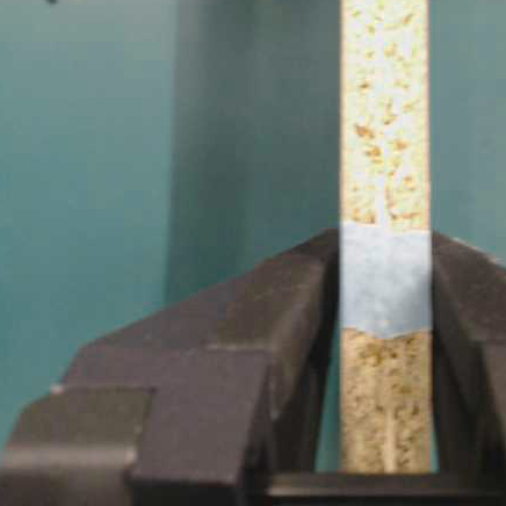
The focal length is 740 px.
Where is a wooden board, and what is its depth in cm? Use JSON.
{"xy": [385, 101], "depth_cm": 15.4}
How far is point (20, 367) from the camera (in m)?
0.179
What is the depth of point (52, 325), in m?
0.181
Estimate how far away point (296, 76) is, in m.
0.190
